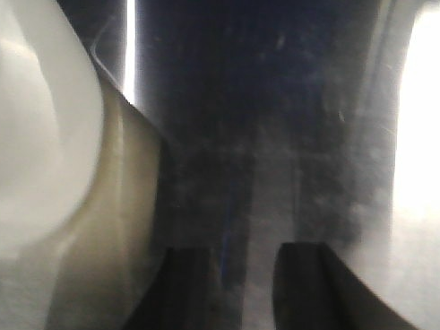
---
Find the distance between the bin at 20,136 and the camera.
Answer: approx. 17.4 centimeters
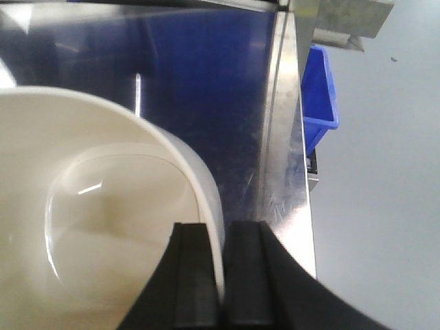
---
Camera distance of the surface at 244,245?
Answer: approx. 9.6 centimeters
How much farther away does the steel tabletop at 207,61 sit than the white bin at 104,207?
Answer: approx. 27.7 centimeters
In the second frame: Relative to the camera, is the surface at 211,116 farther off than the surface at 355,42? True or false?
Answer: false
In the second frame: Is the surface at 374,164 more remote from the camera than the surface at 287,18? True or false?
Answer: true
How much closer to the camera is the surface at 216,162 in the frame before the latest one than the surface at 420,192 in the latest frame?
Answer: 97.3 centimeters
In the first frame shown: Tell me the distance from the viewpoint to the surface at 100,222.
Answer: approx. 24.1 centimeters
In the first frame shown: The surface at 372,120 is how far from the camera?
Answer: approx. 26.2 centimeters
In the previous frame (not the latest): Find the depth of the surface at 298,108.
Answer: approx. 27.1 centimeters
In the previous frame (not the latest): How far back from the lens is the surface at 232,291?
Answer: approx. 22.5 centimeters
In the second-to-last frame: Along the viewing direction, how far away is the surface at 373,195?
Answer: approx. 24.2 centimeters
